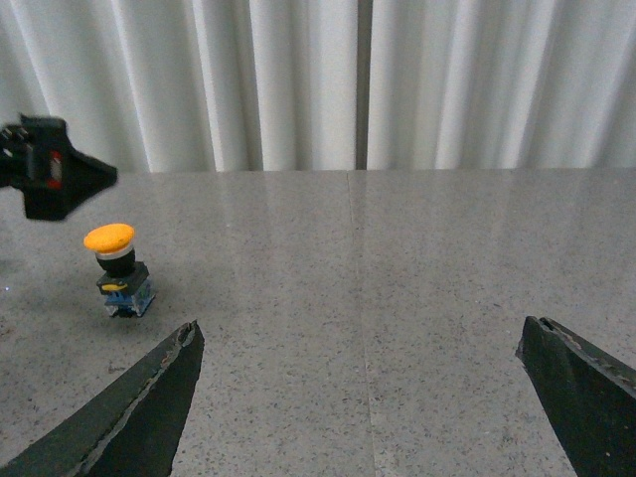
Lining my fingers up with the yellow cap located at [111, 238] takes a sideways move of 17 centimeters left.
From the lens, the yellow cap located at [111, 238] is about 31 centimeters away.
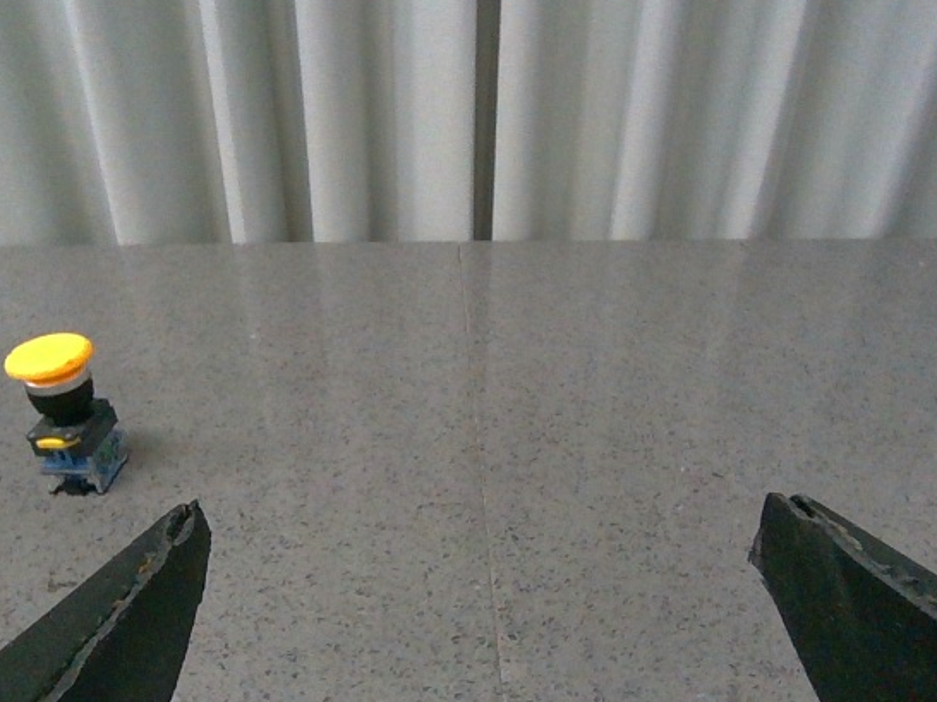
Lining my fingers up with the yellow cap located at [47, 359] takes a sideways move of 17 centimeters left.
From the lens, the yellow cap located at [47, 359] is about 31 centimeters away.
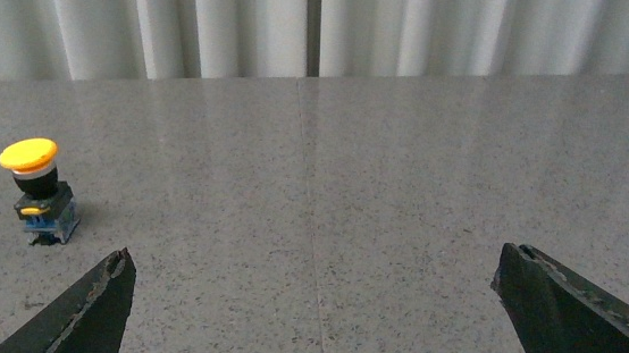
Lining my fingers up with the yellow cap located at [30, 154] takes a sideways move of 17 centimeters left.
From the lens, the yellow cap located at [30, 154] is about 31 centimeters away.
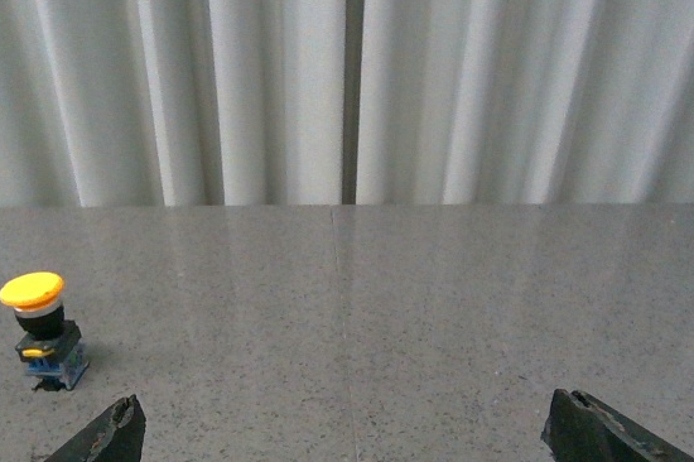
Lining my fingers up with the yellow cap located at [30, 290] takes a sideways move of 17 centimeters left.
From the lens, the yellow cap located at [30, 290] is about 31 centimeters away.
